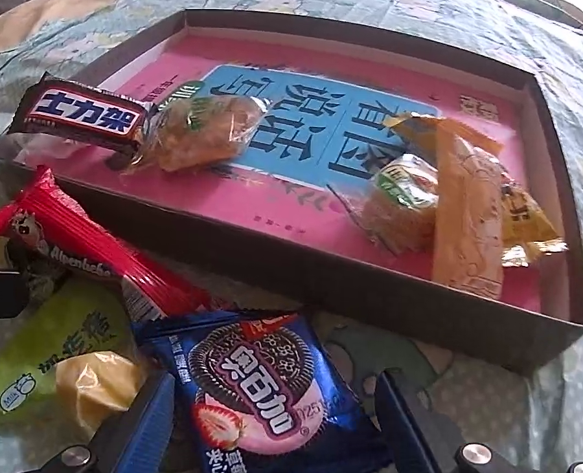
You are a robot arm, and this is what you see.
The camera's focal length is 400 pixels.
Checking the blue cookie packet located at column 271, row 397 against the red foil wafer packet located at column 90, row 242, the farther from the camera turns out to be the red foil wafer packet.
Checking the pink glossy book located at column 284, row 197 against the shallow grey cardboard box located at column 414, row 303, the farther from the camera turns out to be the pink glossy book.
Checking the dark brown chocolate bar wrapper located at column 83, row 116 against the surface at column 87, row 385, the farther from the camera turns out to be the dark brown chocolate bar wrapper located at column 83, row 116.
Checking the surface at column 422, row 6 against the surface at column 130, row 320, the farther from the camera turns out to be the surface at column 422, row 6.
Checking the surface at column 354, row 37 against the surface at column 216, row 318, the farther from the camera turns out to be the surface at column 354, row 37.
Along the camera's viewing axis, the surface at column 320, row 162 is 0.207 m out.
In camera coordinates, the surface at column 33, row 151 has a depth of 0.204 m.
